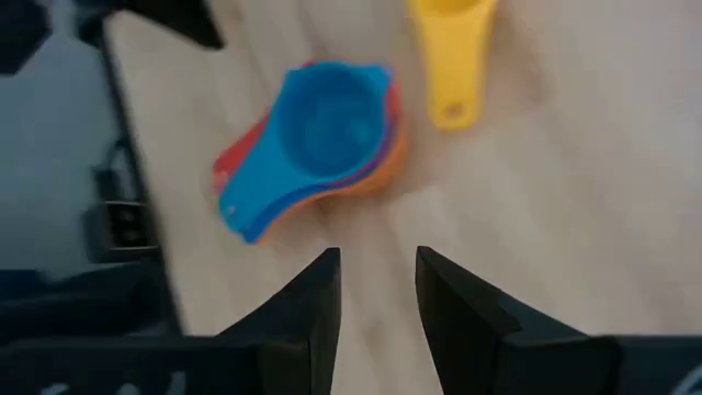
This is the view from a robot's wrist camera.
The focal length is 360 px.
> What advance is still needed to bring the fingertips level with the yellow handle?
~158 mm
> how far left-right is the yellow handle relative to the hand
58 mm to the right
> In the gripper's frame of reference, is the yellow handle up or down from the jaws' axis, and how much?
84 mm up
